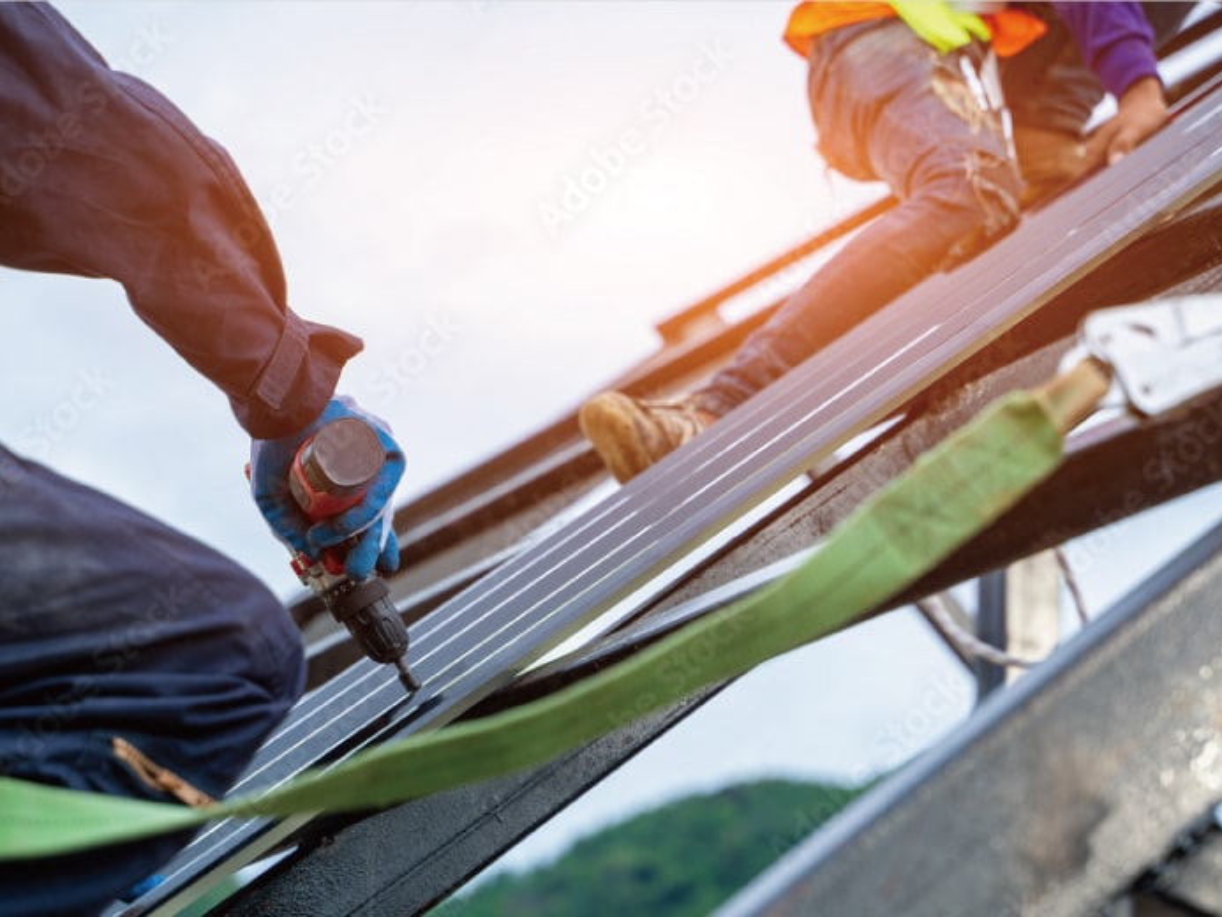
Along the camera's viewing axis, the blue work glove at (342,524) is 1.65 meters out.
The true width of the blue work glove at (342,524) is 0.11 meters.
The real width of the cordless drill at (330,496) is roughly 0.06 meters.
